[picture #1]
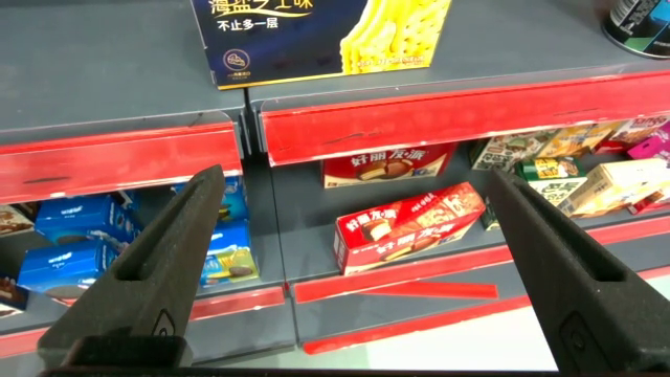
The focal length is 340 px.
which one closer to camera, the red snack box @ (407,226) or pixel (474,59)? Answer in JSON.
{"answer": "pixel (474,59)"}

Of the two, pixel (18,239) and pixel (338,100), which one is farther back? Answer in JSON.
{"answer": "pixel (18,239)"}

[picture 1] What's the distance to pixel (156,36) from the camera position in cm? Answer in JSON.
{"answer_cm": 29.3}

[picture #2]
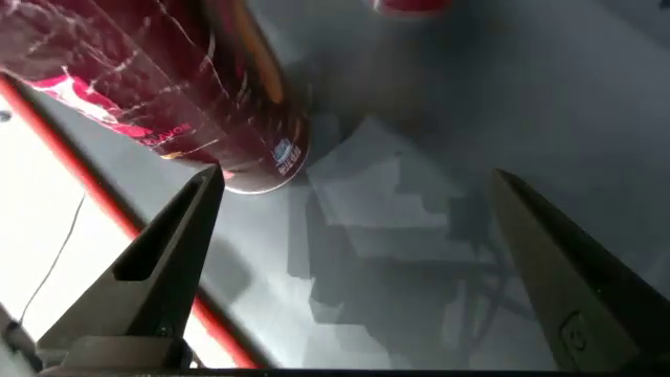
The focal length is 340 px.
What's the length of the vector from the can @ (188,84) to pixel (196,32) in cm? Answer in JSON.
{"answer_cm": 1.5}

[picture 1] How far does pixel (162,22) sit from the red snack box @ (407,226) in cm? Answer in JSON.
{"answer_cm": 40.1}

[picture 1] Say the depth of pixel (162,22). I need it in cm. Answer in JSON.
{"answer_cm": 30.3}

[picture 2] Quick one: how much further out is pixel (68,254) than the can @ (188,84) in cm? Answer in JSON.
{"answer_cm": 11.8}

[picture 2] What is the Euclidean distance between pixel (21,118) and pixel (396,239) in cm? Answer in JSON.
{"answer_cm": 27.0}

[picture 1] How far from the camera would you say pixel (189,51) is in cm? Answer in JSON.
{"answer_cm": 28.8}

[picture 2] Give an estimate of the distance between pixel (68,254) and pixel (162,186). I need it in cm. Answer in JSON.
{"answer_cm": 7.5}

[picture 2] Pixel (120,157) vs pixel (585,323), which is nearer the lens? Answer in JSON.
{"answer": "pixel (585,323)"}

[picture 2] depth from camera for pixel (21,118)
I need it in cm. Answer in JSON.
{"answer_cm": 23.3}

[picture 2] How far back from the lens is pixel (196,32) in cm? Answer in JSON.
{"answer_cm": 8.9}

